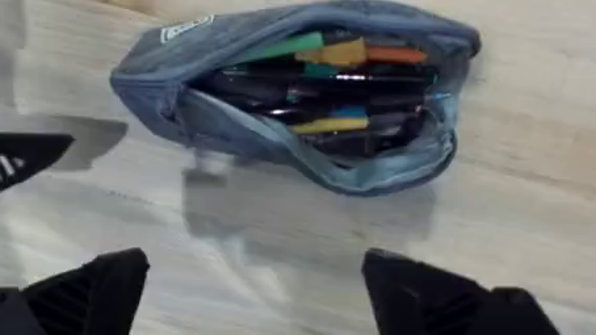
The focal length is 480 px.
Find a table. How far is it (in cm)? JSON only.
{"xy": [559, 196], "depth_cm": 36.6}
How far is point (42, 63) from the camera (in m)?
0.368
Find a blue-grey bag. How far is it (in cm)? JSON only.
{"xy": [219, 109], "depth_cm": 28.5}
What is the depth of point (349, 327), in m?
0.409
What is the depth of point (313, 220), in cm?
38.6
